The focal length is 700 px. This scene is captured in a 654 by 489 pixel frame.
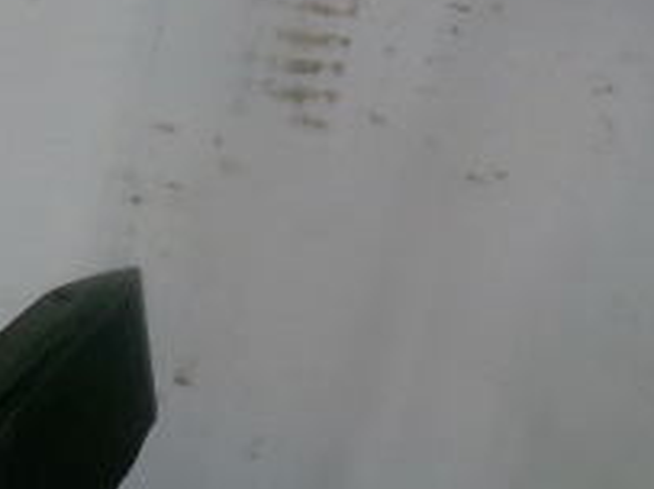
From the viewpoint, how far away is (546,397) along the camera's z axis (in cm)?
26.7

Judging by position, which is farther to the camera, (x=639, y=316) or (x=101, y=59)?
(x=101, y=59)

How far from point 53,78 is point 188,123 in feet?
0.196

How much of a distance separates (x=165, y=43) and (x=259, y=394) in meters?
0.146

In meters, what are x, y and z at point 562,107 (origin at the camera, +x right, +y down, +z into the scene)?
(0.090, -0.052, 0.261)

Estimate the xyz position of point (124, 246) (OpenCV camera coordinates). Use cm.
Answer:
(-8.2, 0.1, 28.9)

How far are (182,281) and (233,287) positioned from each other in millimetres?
22

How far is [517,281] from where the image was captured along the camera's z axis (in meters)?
0.266

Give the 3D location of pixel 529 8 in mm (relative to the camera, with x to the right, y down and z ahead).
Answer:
(77, -90, 262)

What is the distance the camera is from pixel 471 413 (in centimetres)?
27.1

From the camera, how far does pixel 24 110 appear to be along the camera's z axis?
0.293 meters

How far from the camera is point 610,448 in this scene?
0.265 m

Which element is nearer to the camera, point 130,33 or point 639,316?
point 639,316

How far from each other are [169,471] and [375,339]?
0.103 meters

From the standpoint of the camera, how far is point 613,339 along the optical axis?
0.263m

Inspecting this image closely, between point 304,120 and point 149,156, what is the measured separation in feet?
0.212

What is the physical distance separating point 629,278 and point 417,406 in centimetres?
9.6

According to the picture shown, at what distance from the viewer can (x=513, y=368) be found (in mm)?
268

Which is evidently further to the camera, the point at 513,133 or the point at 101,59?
the point at 101,59

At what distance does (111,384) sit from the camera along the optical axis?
0.082 m

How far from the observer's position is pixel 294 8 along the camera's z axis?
0.901ft
